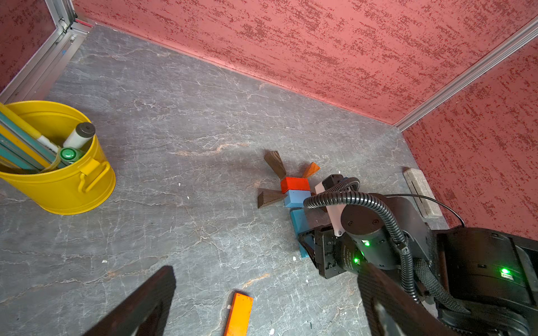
### Is the unfinished pinwheel at <292, 189> to the gripper's left or to its right?
right

### Find: distance between gripper tips and the yellow cup at <58, 186>. Give it in centimeters.
about 26.2 centimetres

### How much more forward travel do the fingers need to be level with the unfinished pinwheel at <292, 189>? Give it in centimeters.
about 29.0 centimetres

